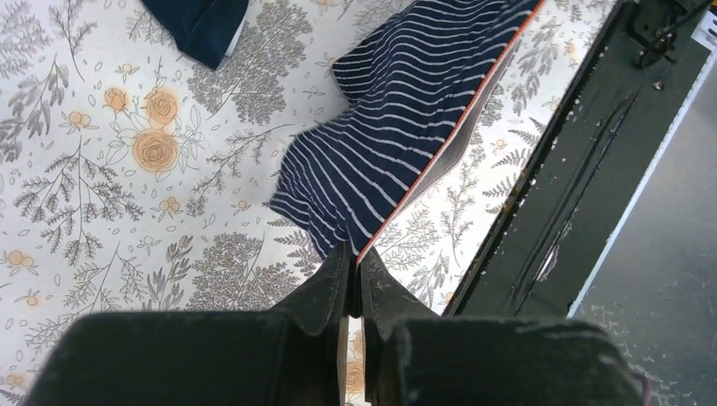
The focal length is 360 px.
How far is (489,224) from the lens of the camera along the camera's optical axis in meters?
0.396

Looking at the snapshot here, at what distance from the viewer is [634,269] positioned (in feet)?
1.401

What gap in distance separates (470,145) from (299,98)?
18.2 centimetres

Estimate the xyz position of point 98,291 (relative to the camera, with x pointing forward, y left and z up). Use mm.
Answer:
(342, 249, -80)

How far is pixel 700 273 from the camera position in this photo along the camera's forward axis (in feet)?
1.450

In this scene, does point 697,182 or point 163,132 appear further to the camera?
point 697,182

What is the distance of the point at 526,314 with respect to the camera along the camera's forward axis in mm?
409

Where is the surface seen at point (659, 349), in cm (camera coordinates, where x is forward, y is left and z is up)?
(44.5, -37.1, -17.7)

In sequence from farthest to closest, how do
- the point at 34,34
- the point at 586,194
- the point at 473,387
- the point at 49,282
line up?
the point at 586,194
the point at 49,282
the point at 34,34
the point at 473,387

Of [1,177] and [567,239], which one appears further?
[567,239]

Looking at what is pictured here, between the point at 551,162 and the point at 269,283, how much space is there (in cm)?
33.0

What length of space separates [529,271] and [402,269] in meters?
0.147

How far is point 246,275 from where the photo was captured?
361 mm

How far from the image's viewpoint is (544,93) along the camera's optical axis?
39.0 cm

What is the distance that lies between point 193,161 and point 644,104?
0.489 meters

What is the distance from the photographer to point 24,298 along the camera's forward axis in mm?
333

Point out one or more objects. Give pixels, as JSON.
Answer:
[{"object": "underwear", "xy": [406, 127]}, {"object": "orange-trimmed waistband", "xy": [452, 134]}]

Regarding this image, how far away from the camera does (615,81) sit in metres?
0.399
